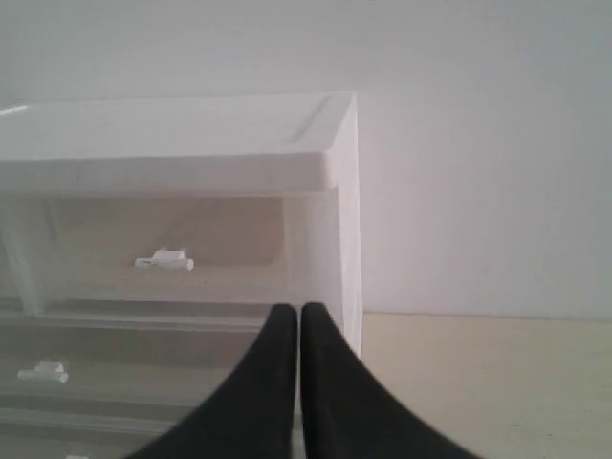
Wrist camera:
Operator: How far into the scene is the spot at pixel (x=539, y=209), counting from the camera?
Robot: 450 millimeters
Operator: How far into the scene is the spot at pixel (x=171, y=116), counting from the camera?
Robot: 362 millimeters
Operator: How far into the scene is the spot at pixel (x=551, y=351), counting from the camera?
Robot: 440 millimeters
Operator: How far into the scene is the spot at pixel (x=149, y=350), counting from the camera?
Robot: 290 millimeters
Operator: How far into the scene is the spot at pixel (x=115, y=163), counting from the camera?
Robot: 230 millimeters
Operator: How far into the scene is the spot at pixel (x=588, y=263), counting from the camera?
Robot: 460 millimeters
